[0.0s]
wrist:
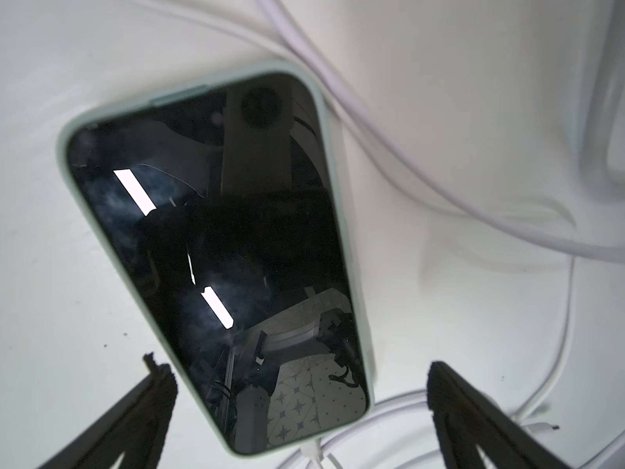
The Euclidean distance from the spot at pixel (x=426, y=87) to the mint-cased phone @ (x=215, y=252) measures 3.5 in.
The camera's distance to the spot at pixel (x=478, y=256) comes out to 4.6 in.
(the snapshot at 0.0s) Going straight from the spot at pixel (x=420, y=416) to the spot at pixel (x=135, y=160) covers 6.9 in.
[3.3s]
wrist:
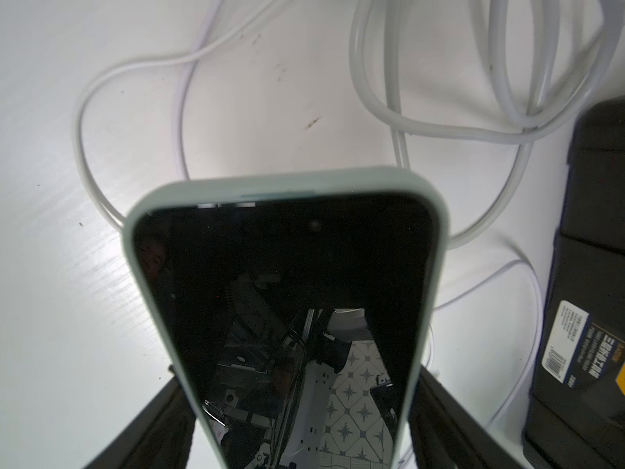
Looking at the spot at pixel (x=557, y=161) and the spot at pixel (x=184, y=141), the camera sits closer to the spot at pixel (x=184, y=141).
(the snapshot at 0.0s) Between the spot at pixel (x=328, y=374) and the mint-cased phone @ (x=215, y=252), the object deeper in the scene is the spot at pixel (x=328, y=374).
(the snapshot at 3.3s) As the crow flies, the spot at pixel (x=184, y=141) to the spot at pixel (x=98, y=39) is 2.1 in.
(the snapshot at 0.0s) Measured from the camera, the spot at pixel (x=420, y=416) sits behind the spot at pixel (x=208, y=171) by 2.6 in.
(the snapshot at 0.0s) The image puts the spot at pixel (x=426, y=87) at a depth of 3.4 in.
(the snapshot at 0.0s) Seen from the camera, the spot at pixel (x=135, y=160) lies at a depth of 3.0 in.
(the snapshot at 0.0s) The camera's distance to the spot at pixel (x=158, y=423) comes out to 3.3 in.
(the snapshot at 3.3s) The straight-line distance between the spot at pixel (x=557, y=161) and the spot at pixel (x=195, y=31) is 10.6 in.
